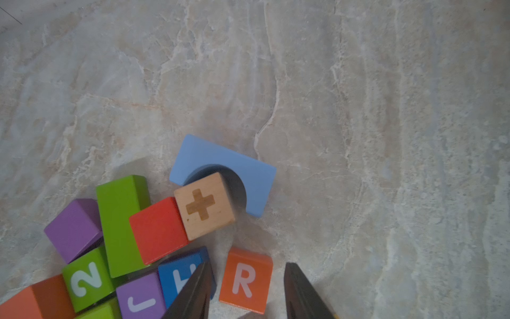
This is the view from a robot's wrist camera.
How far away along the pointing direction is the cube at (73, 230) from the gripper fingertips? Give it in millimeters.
about 31 mm
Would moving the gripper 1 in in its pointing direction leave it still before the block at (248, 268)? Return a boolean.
false
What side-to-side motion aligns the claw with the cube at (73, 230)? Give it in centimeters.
left 12.3 cm
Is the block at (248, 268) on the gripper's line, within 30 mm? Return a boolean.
true
